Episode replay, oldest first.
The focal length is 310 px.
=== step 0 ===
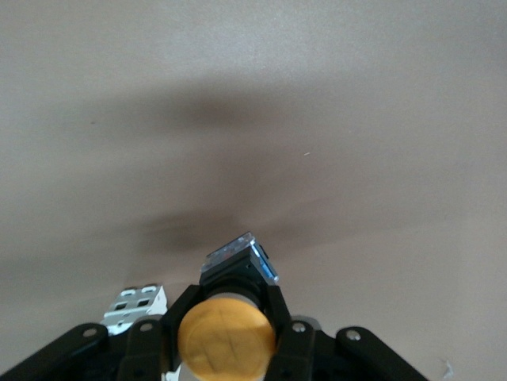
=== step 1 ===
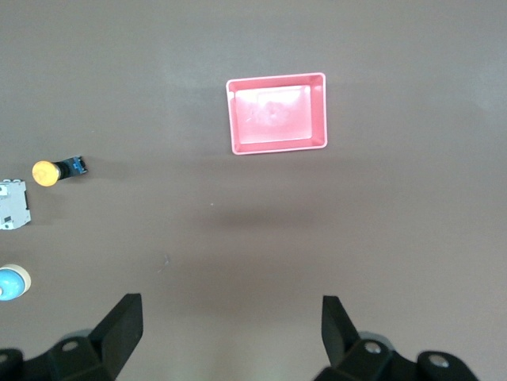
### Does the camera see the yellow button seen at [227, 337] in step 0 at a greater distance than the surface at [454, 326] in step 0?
no

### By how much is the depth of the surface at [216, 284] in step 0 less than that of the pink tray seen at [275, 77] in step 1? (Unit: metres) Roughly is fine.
0.30

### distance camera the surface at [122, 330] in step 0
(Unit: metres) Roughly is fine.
0.20

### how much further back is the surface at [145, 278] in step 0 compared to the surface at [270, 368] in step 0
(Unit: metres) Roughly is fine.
0.16

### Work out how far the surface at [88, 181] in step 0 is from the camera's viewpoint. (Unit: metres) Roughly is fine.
0.22

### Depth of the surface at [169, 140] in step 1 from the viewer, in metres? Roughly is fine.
0.53

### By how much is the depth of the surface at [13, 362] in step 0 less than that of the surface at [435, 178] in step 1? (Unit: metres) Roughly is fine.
0.29

